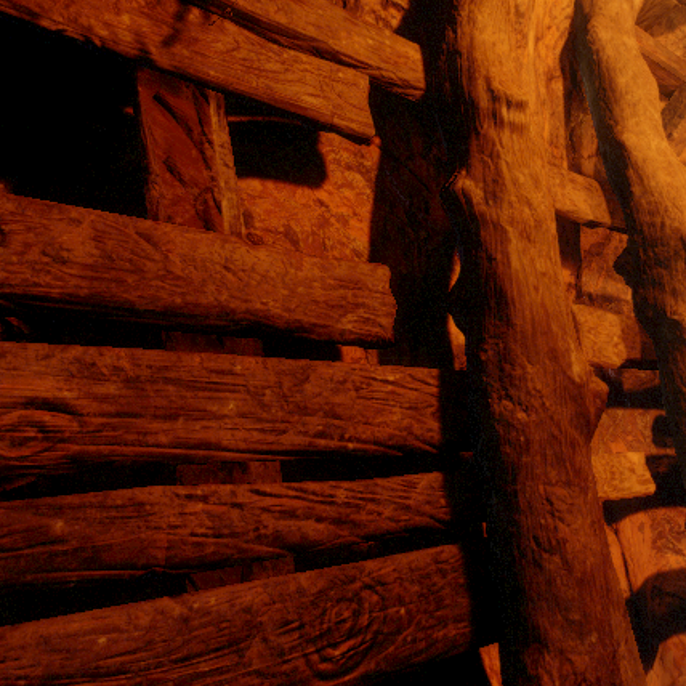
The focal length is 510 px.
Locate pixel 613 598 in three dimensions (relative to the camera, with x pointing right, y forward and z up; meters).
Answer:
(0.69, 1.33, -0.63)

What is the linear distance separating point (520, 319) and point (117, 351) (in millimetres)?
1023

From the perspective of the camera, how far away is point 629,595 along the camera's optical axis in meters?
2.71

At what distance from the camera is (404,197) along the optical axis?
6.54 ft

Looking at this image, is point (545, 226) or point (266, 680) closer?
point (266, 680)

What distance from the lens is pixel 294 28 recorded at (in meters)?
1.58

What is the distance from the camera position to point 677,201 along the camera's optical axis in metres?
2.12

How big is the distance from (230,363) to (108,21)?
93 cm

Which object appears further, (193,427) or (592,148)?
(592,148)

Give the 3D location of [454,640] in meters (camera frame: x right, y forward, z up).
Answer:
(0.29, 1.40, -0.75)

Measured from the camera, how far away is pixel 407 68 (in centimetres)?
181

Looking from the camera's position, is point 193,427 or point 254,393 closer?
point 193,427

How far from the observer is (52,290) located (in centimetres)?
110

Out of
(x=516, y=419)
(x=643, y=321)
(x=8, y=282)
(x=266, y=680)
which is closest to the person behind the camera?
(x=8, y=282)

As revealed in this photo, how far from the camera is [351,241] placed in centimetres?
183

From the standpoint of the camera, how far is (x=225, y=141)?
1.47 metres

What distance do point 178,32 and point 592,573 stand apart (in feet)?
5.88

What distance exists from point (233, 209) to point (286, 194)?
0.34 meters

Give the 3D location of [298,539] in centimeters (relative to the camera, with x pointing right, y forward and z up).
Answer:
(-9, 127, -44)

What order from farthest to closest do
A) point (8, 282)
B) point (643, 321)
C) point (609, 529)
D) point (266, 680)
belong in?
point (609, 529) → point (643, 321) → point (266, 680) → point (8, 282)

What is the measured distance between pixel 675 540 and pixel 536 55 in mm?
2961

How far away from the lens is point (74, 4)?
1241mm

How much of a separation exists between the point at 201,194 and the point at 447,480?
1.06 m
